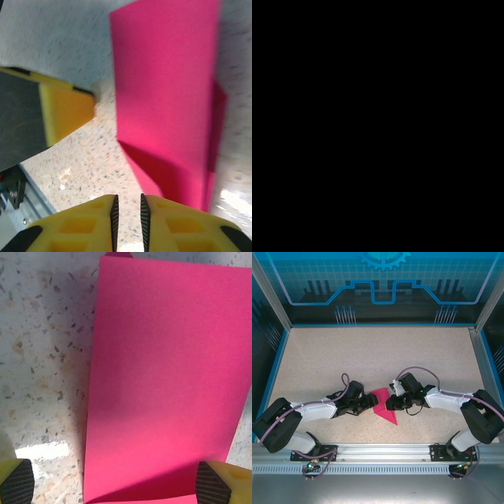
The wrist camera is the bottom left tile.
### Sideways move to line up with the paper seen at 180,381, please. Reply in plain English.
The TCP must translate sideways to align with the paper seen at 180,381, by 2.8 centimeters right.

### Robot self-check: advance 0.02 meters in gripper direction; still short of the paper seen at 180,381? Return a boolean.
True

